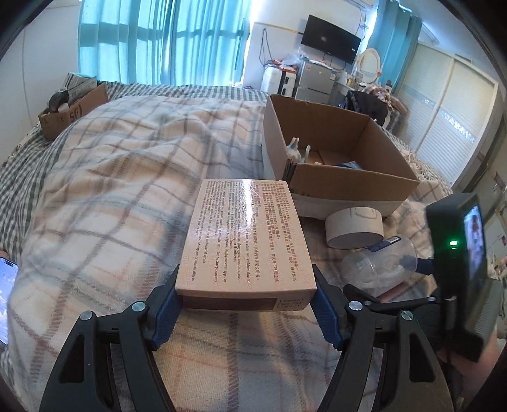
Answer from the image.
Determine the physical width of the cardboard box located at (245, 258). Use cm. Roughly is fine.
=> It's about 7 centimeters across.
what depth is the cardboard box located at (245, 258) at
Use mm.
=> The camera is 100 millimeters from the cardboard box located at (245, 258).
